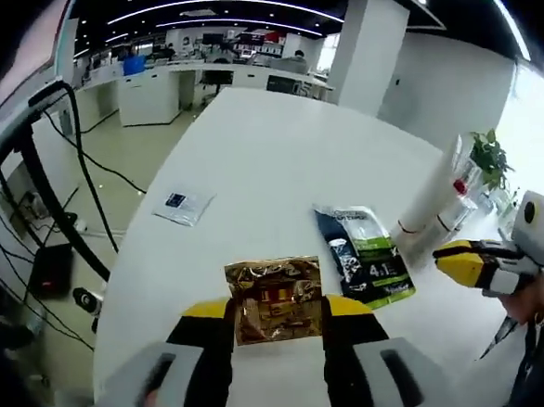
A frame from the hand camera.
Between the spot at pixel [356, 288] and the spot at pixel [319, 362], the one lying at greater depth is the spot at pixel [356, 288].
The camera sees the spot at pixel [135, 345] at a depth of 103mm.
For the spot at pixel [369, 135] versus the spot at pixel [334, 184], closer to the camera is the spot at pixel [334, 184].
